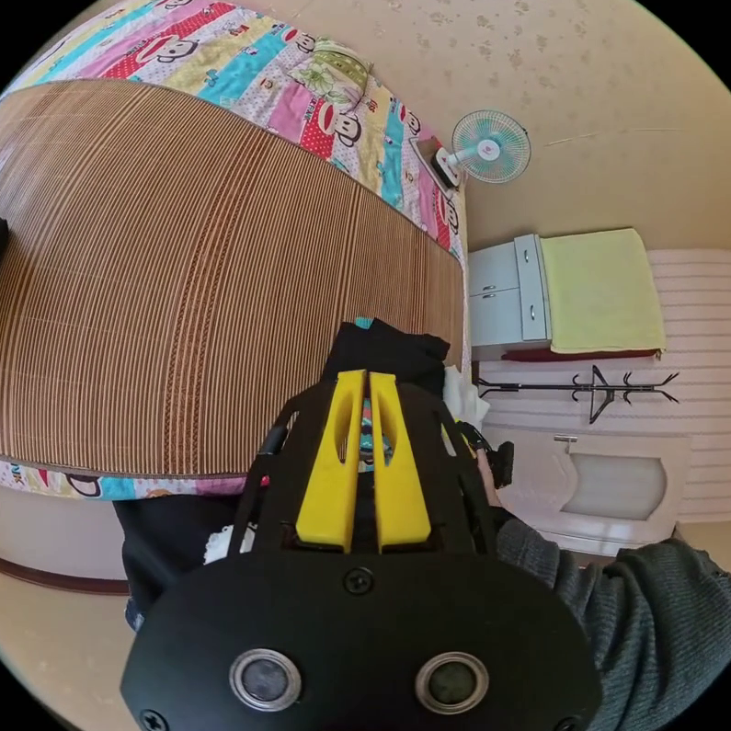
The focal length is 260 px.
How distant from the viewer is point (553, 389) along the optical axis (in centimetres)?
169.0

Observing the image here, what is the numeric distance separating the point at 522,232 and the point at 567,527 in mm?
2400

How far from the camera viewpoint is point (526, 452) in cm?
185.2

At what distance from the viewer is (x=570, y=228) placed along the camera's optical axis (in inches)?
55.25

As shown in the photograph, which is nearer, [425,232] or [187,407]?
[187,407]

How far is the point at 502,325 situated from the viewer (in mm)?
1704

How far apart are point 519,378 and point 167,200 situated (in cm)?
230.1

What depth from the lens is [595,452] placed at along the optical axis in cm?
143.7

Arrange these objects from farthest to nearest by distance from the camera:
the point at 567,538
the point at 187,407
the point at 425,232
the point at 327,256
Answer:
the point at 567,538
the point at 425,232
the point at 327,256
the point at 187,407

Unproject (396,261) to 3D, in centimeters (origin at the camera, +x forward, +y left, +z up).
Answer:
(74.8, -9.4, 31.4)

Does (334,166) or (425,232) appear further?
(425,232)

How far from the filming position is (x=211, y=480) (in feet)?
1.19

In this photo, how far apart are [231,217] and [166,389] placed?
33.6cm

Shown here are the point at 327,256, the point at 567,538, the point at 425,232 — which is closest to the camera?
the point at 327,256

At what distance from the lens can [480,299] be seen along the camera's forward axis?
1.87 m

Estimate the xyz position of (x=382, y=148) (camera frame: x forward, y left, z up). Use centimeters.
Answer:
(74.0, -5.6, 77.6)

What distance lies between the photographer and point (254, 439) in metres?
0.43

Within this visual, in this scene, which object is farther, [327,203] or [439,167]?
[439,167]

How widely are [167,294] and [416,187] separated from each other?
0.93 m

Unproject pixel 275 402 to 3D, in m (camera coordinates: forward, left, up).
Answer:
(0.470, 0.170, -0.068)

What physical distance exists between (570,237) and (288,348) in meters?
2.13

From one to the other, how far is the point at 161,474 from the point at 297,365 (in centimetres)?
32.1

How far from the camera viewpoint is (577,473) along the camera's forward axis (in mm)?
1520
